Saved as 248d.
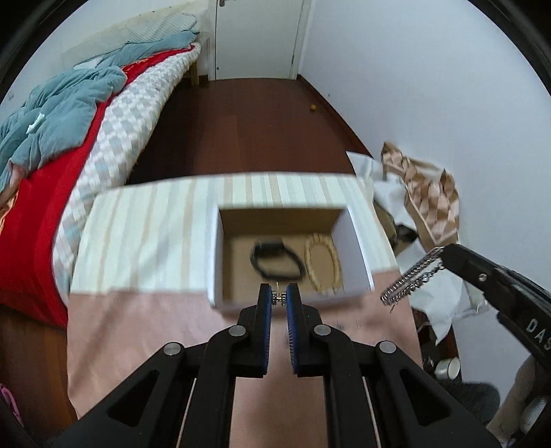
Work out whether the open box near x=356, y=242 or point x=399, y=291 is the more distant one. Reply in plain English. Comparing the open box near x=356, y=242 with point x=399, y=291, the object at greater depth is the open box near x=356, y=242.
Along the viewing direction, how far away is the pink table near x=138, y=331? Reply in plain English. The distance from the camera to the pink table near x=138, y=331 is 21.8 centimetres.
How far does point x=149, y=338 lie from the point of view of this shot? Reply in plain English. Measured from the camera, point x=149, y=338 is 21.8 centimetres away.
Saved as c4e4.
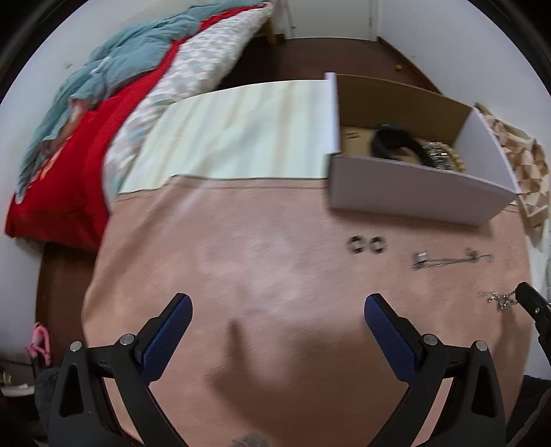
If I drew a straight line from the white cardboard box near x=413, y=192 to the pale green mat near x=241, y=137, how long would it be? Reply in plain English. The estimated distance from the pale green mat near x=241, y=137 to the white cardboard box near x=413, y=192 is 18.8 centimetres.
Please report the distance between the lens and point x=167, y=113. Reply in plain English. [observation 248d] Relative to the camera, point x=167, y=113 sits at a depth of 126.5 centimetres.
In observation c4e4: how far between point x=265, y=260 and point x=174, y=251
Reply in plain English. distance from point x=265, y=260 to point x=174, y=251 is roughly 9.0 centimetres
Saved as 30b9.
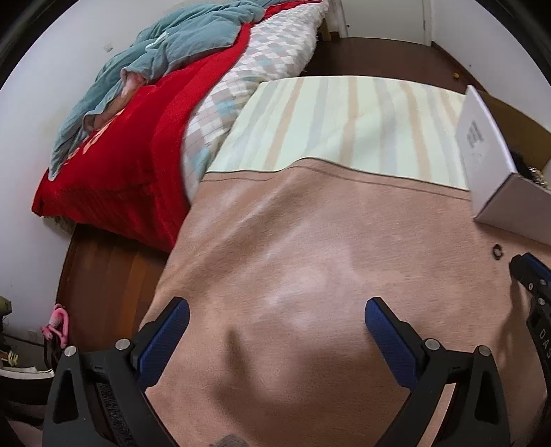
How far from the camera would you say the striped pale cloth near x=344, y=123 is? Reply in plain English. As far as I can tell, the striped pale cloth near x=344, y=123 is 21.6 centimetres from the camera.
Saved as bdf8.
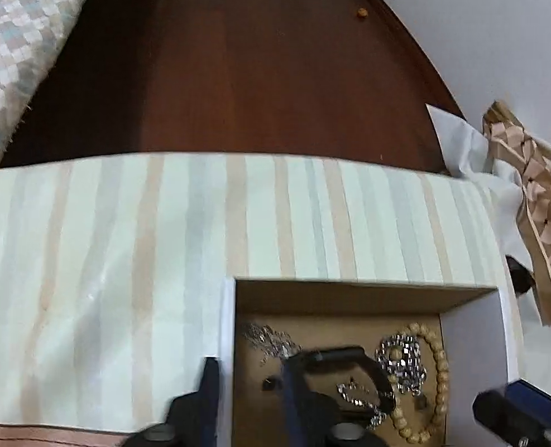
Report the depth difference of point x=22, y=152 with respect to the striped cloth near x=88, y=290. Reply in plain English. From the viewpoint, point x=22, y=152 is farther than the striped cloth near x=88, y=290 by approximately 53.0 centimetres.
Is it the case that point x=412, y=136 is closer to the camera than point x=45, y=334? No
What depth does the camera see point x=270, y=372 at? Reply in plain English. The camera sees point x=270, y=372 at a depth of 20.7 centimetres.
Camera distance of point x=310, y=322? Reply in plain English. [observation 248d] The camera is separated from point x=310, y=322 by 8.7 centimetres.
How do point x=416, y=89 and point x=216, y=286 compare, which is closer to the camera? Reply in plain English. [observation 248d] When point x=416, y=89 and point x=216, y=286 are compared by distance to the camera, the closer is point x=216, y=286.
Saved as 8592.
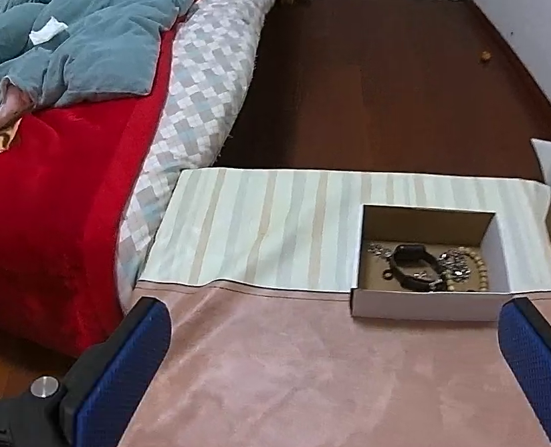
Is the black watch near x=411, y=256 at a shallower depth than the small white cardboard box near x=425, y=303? No
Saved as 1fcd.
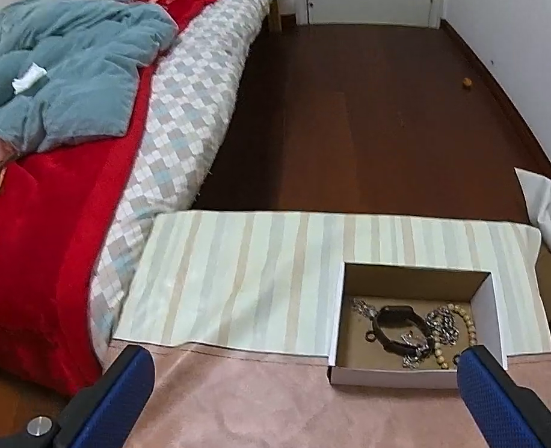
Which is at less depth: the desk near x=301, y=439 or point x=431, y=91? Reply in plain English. In the comparison between the desk near x=301, y=439 and point x=431, y=91, the closer to the camera is the desk near x=301, y=439.
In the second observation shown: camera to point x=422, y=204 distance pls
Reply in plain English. From where the picture was taken, point x=422, y=204 is about 14.1 centimetres away.
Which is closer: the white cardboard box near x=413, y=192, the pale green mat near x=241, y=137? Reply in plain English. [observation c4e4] Of the two, the white cardboard box near x=413, y=192 and the pale green mat near x=241, y=137, the one nearest the camera is the white cardboard box.
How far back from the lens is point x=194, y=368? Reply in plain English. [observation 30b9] Seen from the camera, point x=194, y=368 lies at a depth of 13.9 centimetres.
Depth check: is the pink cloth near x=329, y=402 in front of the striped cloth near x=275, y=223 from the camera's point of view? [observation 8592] Yes
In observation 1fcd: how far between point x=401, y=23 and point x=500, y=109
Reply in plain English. Taking depth into account, point x=401, y=23 and point x=500, y=109 are 103.1 centimetres apart.
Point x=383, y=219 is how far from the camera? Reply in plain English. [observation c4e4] Looking through the camera, point x=383, y=219 is about 17.0 centimetres away.
